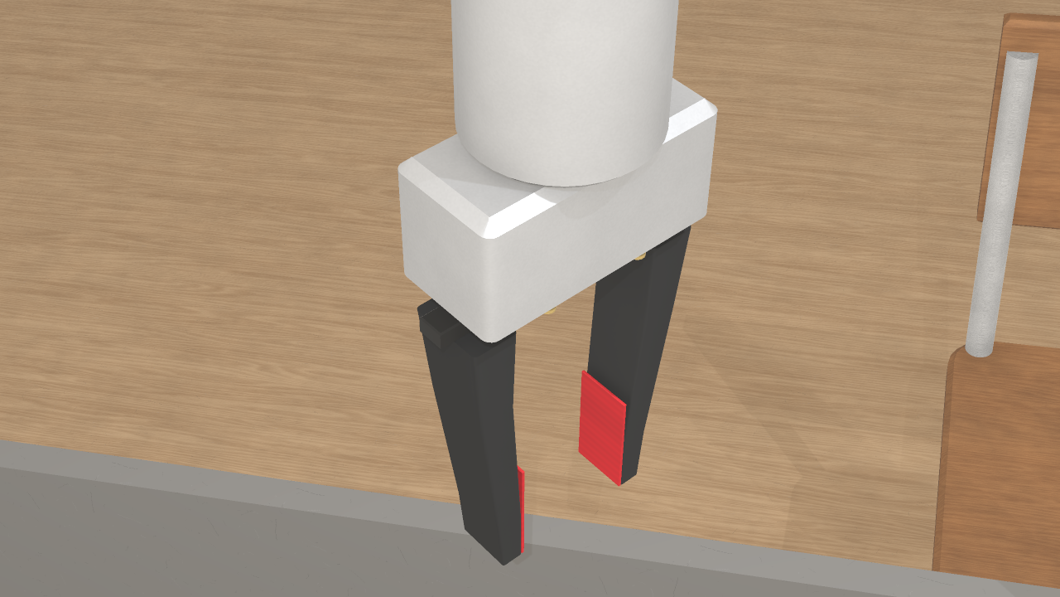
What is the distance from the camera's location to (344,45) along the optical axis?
318.4 cm

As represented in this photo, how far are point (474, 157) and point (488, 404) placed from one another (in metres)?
0.078

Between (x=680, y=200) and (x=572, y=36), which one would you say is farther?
(x=680, y=200)

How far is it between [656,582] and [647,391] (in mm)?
344

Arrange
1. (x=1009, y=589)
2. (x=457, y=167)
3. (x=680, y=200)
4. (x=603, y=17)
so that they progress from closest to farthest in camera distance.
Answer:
1. (x=603, y=17)
2. (x=457, y=167)
3. (x=680, y=200)
4. (x=1009, y=589)

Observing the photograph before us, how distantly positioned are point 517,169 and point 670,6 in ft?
0.183

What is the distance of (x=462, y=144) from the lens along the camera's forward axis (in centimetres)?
43.1

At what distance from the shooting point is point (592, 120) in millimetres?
401

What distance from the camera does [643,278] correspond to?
0.488 metres

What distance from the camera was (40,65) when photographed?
3.196 meters

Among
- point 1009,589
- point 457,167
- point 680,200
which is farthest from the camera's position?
point 1009,589

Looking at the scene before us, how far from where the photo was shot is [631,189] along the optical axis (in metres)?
0.440

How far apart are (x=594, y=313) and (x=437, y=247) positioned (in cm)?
9.9

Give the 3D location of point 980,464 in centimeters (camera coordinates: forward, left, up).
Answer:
(160.0, -43.7, -16.1)

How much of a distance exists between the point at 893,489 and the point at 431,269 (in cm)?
185.5

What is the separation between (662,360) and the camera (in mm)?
2430

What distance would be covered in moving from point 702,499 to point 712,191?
701 mm

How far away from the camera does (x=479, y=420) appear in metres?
0.467

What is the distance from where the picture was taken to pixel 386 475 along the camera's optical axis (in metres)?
2.283

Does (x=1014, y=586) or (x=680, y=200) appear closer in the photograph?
(x=680, y=200)

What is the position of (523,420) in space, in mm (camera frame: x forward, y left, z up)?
(2350, 9, -174)

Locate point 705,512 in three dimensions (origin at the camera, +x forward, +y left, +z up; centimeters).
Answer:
(219.3, -23.4, -28.5)

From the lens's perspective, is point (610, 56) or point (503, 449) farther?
point (503, 449)
